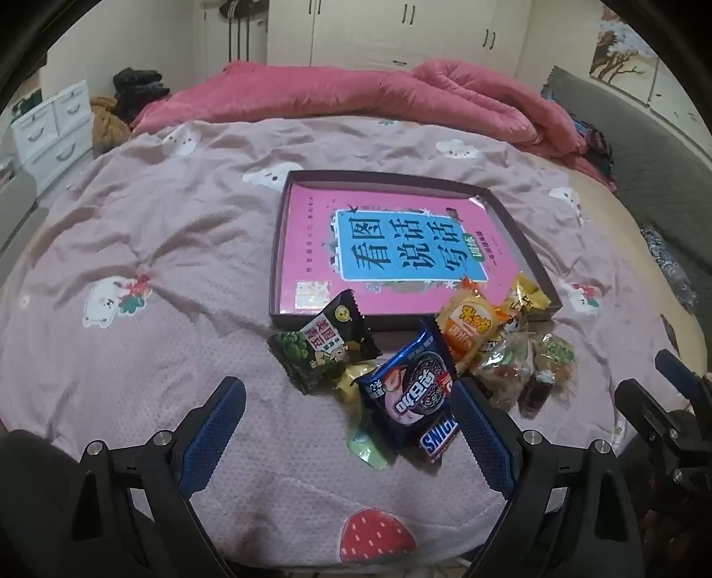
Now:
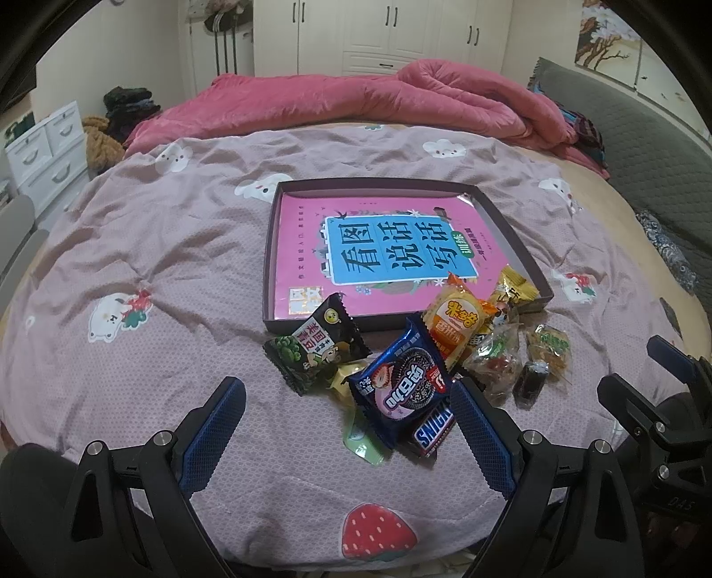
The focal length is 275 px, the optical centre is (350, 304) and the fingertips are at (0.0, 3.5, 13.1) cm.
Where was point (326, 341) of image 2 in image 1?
[335, 340]
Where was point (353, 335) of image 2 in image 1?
[364, 335]
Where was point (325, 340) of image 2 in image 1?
[335, 339]
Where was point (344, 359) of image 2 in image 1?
[353, 360]
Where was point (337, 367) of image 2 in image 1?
[345, 367]
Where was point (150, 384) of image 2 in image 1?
[145, 375]
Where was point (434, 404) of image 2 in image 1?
[443, 410]
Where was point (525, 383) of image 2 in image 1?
[531, 392]
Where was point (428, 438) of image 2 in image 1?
[434, 444]
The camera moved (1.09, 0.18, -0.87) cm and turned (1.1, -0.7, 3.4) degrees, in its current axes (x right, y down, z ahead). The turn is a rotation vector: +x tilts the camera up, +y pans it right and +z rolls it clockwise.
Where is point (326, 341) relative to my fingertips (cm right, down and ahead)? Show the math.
Same point in image 1: (335, 340)
Lens distortion: small
Corrected for the turn = (335, 340) rotated by (-1.1, 0.7, -3.4) degrees = (341, 346)
Disparity in x = 341 - 326 = 15 px
Pixels from centre = 341 - 350 = -9 px
Depth = (focal length * move right - pixels from centre * move ahead) / disparity = (275 * 1.09 - (-9) * (-0.87)) / 15 = (299.75 - 7.83) / 15 = 291.92 / 15 = 19.5 cm
Right of the camera = (x - centre x) * depth / focal length = (326 - 350) * 19.5 / 275 = -1.7 cm
Down from the camera = (y - centre y) * depth / focal length = (341 - 304) * 19.5 / 275 = 2.6 cm
From the fingertips = (right, down, depth) - fingertips = (-1.7, 2.6, 19.5) - (0.0, 3.5, 13.1) = (-1.7, -0.9, 6.4) cm
If I closed now, would that point be between the fingertips? no
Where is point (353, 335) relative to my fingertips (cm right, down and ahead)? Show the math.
Same point in image 1: (364, 335)
Lens distortion: small
Corrected for the turn = (364, 335) rotated by (-1.1, 0.7, -3.4) degrees = (369, 339)
Disparity in x = 369 - 353 = 16 px
Pixels from centre = 369 - 350 = 19 px
Depth = (focal length * move right - pixels from centre * move ahead) / disparity = (275 * 1.09 - 19 * (-0.87)) / 16 = (299.75 - (-16.53)) / 16 = 316.28 / 16 = 19.8 cm
Right of the camera = (x - centre x) * depth / focal length = (353 - 350) * 19.8 / 275 = 0.2 cm
Down from the camera = (y - centre y) * depth / focal length = (335 - 304) * 19.8 / 275 = 2.2 cm
From the fingertips = (right, down, depth) - fingertips = (0.2, 2.2, 19.8) - (0.0, 3.5, 13.1) = (0.2, -1.3, 6.7) cm
If I closed now, would that point be between the fingertips? no
